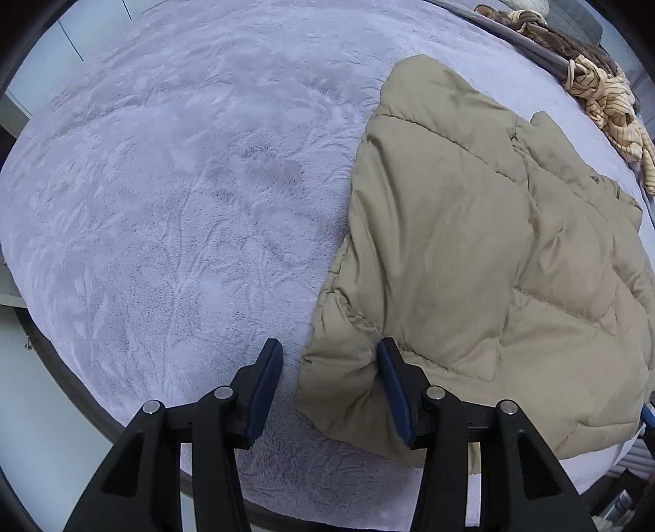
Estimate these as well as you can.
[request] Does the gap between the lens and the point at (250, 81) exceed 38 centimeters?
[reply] no
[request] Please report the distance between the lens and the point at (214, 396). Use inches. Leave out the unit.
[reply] 2.8
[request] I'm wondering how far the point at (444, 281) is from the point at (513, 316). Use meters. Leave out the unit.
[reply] 0.051
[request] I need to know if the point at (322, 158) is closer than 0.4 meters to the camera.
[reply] yes
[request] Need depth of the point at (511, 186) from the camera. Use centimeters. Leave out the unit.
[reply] 11.6
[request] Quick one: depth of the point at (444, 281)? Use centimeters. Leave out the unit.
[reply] 10.7
